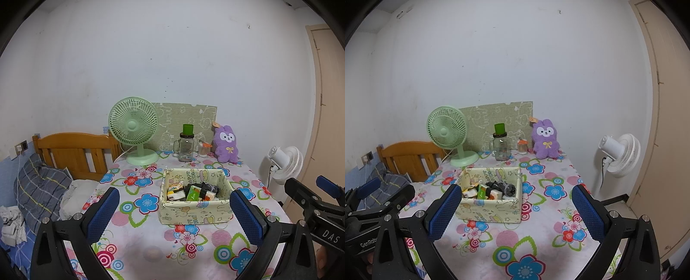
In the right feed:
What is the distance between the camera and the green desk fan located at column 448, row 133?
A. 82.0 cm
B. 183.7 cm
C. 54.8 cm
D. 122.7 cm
C.
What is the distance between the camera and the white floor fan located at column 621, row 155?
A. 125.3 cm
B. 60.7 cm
B.
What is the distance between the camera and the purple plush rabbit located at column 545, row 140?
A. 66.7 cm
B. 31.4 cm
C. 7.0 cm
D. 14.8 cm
A.
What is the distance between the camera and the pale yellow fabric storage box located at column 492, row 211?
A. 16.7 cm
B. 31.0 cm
B.
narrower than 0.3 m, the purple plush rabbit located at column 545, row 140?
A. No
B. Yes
B.
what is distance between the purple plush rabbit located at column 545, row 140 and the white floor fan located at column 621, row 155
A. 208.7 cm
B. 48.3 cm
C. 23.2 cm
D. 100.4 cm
B.
